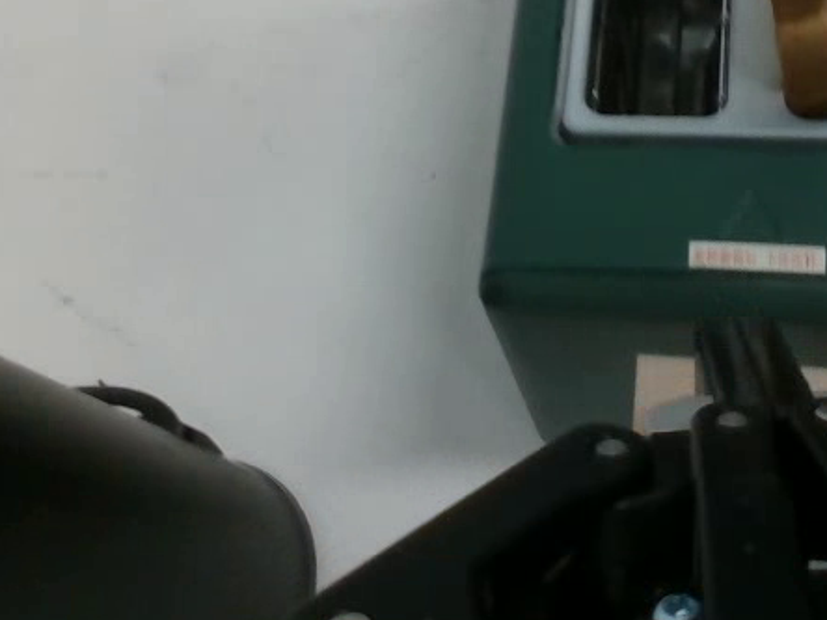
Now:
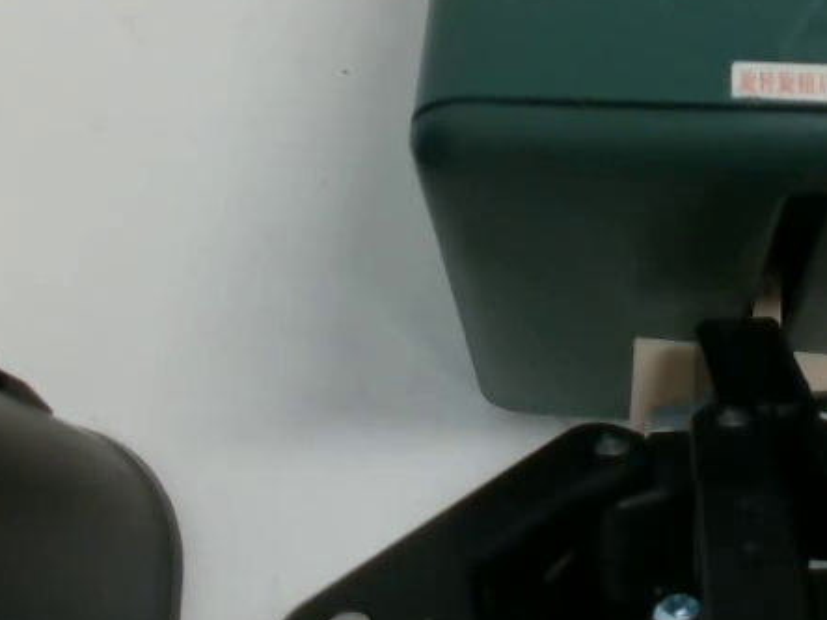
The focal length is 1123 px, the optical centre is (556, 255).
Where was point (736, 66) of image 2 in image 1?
[692, 243]
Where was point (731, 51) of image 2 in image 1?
[689, 232]
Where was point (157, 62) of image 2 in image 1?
[290, 171]
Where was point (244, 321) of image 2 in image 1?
[361, 378]
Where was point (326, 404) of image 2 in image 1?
[424, 445]
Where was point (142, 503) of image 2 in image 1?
[289, 521]
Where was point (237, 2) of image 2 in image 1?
[351, 121]
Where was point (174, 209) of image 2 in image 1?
[305, 290]
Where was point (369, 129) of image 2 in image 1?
[455, 223]
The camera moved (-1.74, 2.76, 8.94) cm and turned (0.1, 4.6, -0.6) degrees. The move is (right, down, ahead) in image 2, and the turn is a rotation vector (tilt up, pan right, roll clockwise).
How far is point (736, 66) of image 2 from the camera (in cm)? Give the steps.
Same point in image 1: (692, 243)
Lens distortion: small
Corrected for the turn = (692, 243) rotated by (-0.1, -4.6, 0.6) degrees = (601, 246)
Shift in y = 246 - 66 = 180 px
Pixels from centre = 246 - 255 = -9 px
Depth = (focal length * move down - pixels from centre * move ahead) / shift = (1123 * 2.76 - (-9) * 8.94) / 180 = (3099.48 - (-80.46)) / 180 = 3179.94 / 180 = 17.7 cm
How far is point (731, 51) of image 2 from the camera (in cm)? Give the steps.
Same point in image 1: (689, 232)
Lens distortion: small
Corrected for the turn = (689, 232) rotated by (-0.1, -4.6, 0.6) degrees = (598, 235)
Shift in y = 235 - 51 = 184 px
Pixels from centre = 235 - 255 = -20 px
Depth = (focal length * move down - pixels from centre * move ahead) / shift = (1123 * 2.76 - (-20) * 8.94) / 184 = (3099.48 - (-178.8)) / 184 = 3278.28 / 184 = 17.8 cm
